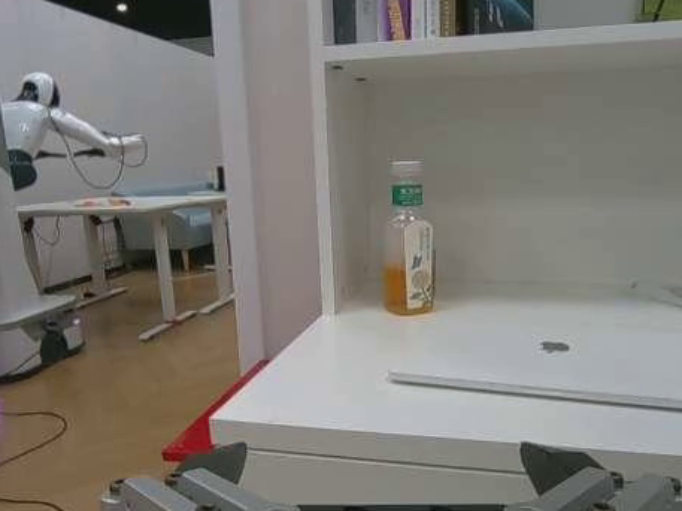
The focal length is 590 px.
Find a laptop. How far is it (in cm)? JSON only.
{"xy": [596, 363], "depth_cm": 52.5}
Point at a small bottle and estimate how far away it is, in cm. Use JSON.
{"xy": [409, 251], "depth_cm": 72.1}
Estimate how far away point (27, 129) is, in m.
2.638
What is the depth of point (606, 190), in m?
0.846
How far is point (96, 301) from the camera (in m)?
3.881
